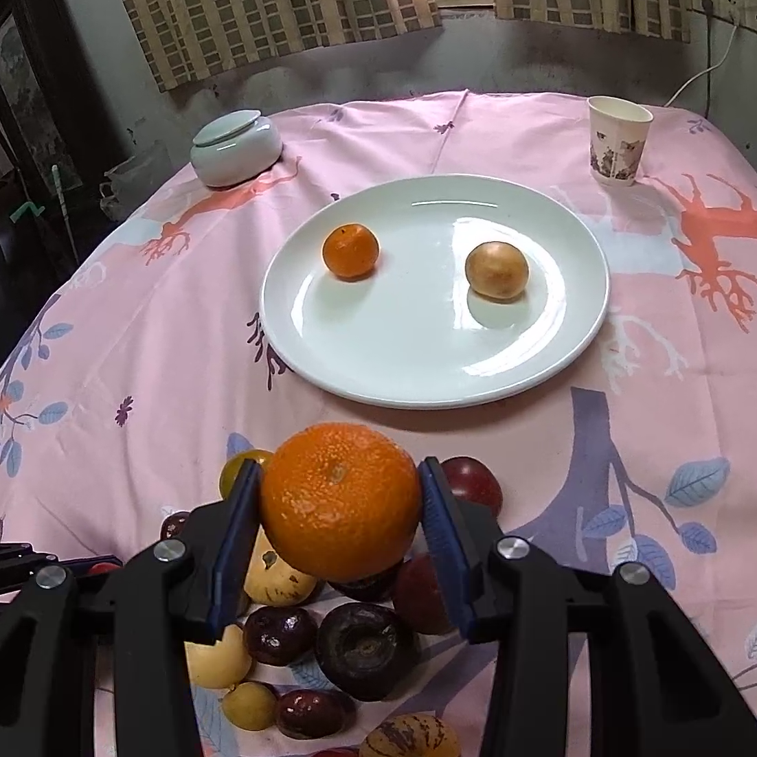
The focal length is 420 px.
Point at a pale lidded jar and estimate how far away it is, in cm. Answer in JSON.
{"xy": [234, 146], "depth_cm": 51.5}
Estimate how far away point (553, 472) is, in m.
0.20
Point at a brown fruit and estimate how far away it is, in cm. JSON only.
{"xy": [496, 271], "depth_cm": 26.7}
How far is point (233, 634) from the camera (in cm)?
16.9
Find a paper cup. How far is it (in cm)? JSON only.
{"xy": [617, 141], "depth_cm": 30.3}
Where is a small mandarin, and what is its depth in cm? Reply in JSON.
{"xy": [349, 251], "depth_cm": 31.6}
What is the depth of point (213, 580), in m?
0.07
